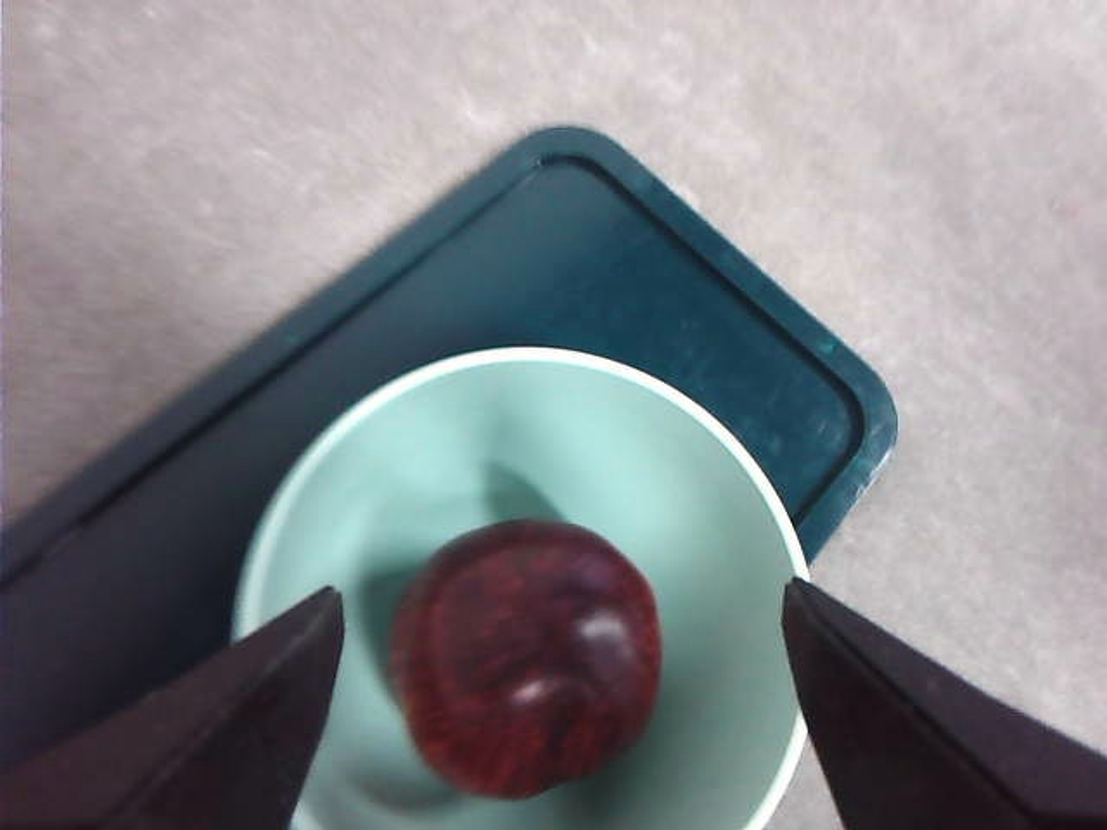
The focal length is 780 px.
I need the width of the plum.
6.0 centimetres
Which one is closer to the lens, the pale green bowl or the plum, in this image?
the plum
